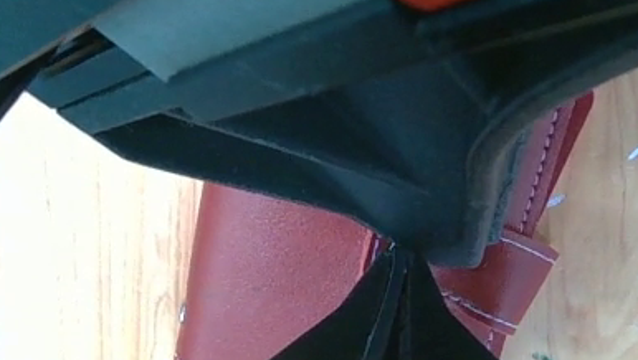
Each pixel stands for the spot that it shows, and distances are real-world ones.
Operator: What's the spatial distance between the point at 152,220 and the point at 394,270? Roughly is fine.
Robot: 85 mm.
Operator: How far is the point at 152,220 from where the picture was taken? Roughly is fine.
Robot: 192 mm.
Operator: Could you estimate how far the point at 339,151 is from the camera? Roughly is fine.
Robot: 102 mm.
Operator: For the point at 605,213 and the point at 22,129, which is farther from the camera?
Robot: The point at 22,129.
